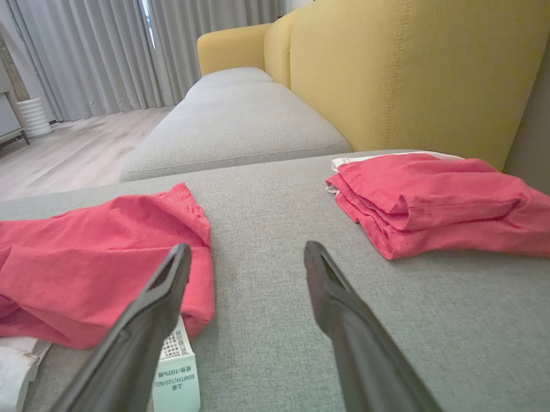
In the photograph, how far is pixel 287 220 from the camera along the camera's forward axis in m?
0.29

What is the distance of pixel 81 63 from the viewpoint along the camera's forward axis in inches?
121.53

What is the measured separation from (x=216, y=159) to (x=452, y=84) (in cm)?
45.9

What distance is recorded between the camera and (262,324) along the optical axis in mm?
187

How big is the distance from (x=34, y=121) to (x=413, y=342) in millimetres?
3573

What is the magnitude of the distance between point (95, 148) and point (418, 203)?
2397 millimetres

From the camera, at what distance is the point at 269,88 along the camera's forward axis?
3.990 feet

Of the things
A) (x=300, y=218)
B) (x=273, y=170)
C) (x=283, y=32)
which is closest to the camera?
(x=300, y=218)

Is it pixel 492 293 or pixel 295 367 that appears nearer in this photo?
pixel 295 367

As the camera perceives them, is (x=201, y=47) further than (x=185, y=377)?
Yes

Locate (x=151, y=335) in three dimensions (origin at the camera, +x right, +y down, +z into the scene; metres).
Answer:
(-0.032, 0.034, 0.068)

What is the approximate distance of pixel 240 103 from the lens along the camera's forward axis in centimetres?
93.3

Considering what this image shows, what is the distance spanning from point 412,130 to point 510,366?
0.50 meters

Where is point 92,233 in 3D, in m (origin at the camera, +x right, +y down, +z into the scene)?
(-0.156, 0.023, 0.224)

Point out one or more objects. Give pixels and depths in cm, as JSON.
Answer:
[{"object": "red garment", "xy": [93, 269], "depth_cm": 16.9}, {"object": "yellow backrest", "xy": [421, 68], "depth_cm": 53.4}]

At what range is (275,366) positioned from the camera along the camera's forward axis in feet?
0.54

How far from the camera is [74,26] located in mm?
2921

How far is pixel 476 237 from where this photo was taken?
223mm
